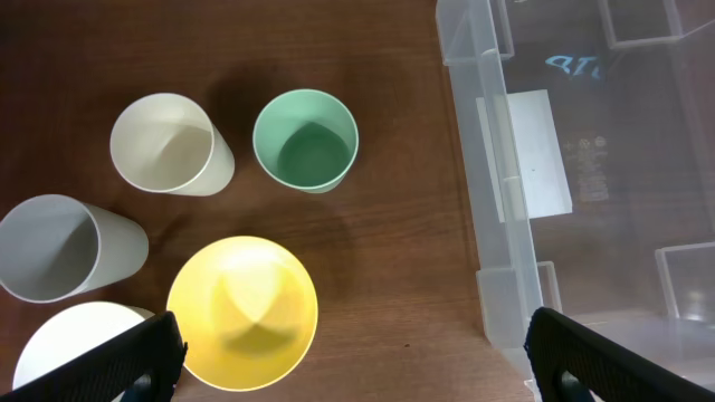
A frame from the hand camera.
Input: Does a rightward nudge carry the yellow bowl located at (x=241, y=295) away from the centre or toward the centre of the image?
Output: toward the centre
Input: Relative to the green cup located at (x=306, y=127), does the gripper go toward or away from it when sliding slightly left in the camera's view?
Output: toward
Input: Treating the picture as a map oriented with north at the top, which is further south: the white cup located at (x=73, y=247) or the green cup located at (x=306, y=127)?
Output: the white cup
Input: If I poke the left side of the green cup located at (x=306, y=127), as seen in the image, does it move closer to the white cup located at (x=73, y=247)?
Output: no
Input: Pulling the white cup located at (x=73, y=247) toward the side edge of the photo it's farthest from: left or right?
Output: right
